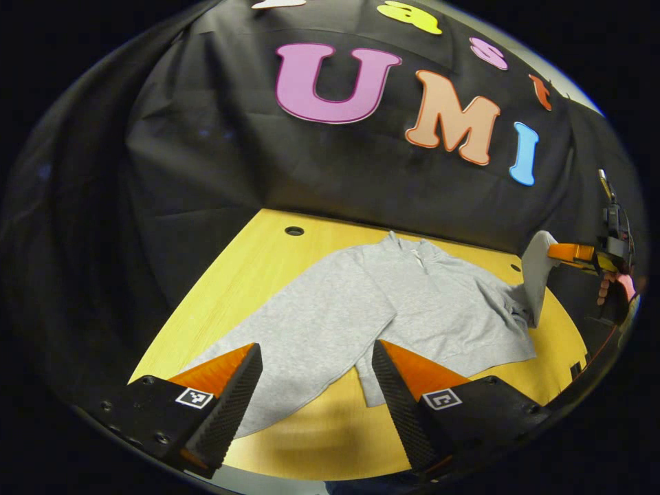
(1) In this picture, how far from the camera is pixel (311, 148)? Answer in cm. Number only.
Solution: 53.1
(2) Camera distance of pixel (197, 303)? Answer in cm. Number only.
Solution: 29.6
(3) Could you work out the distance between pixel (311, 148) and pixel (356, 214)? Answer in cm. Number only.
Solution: 25.6
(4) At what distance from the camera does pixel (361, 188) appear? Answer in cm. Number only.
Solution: 60.2
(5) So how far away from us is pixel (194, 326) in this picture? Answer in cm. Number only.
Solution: 25.5
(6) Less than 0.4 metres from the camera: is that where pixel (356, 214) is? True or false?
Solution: false
